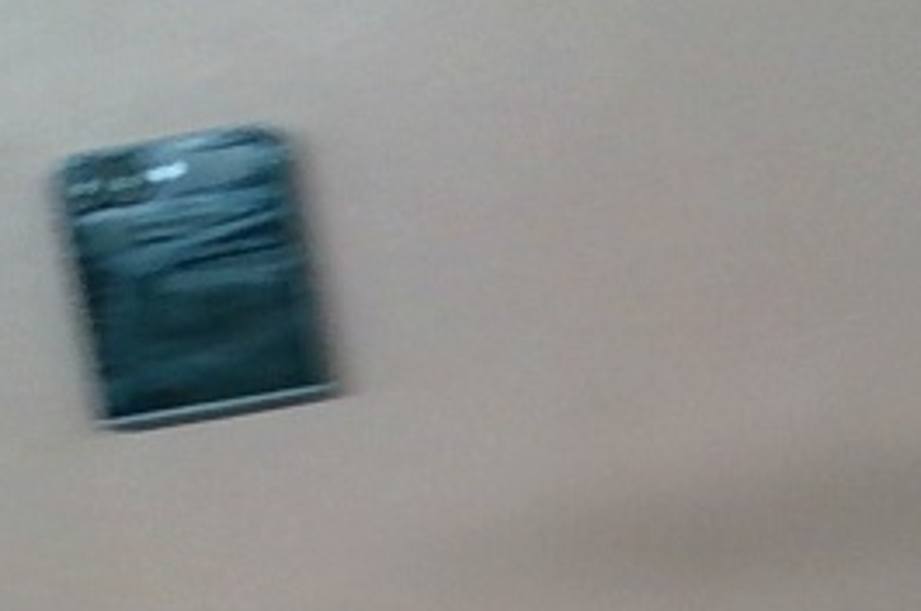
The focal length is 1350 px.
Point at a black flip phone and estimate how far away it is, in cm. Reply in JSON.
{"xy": [196, 282], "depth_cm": 41.8}
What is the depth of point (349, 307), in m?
0.42
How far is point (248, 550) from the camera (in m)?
0.43
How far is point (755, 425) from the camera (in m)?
0.42
